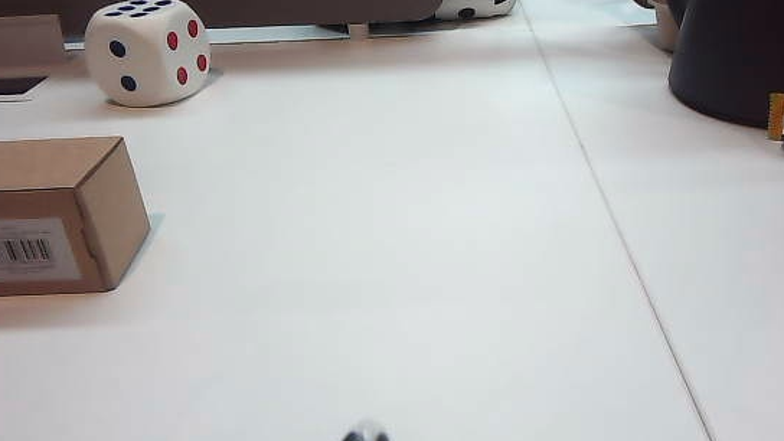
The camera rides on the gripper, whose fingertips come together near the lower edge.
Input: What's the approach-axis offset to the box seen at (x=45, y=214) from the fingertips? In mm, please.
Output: Around 220 mm
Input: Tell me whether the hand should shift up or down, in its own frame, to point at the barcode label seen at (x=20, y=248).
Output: Down
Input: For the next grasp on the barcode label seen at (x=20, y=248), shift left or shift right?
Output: Left
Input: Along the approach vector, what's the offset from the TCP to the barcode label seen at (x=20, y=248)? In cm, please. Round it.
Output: Around 22 cm
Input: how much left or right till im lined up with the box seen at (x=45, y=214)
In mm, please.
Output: 197 mm left
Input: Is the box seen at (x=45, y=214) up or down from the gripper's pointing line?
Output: Down
